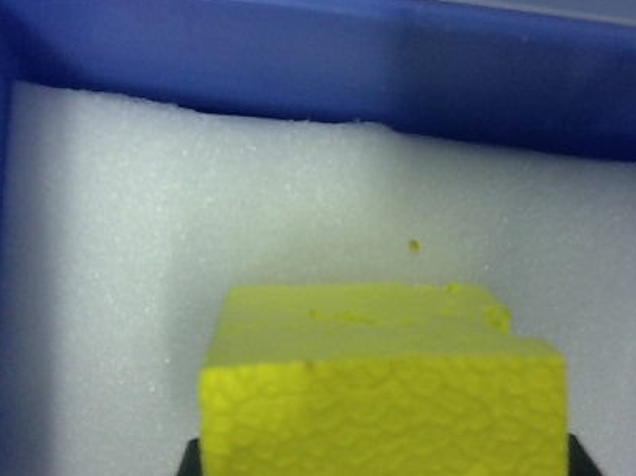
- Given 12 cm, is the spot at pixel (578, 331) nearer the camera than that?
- no
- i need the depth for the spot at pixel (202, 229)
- 19.3 cm
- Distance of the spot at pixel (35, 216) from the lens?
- 19.0 cm
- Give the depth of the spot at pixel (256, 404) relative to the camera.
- 11.8 cm
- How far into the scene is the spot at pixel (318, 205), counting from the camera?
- 19.6 cm
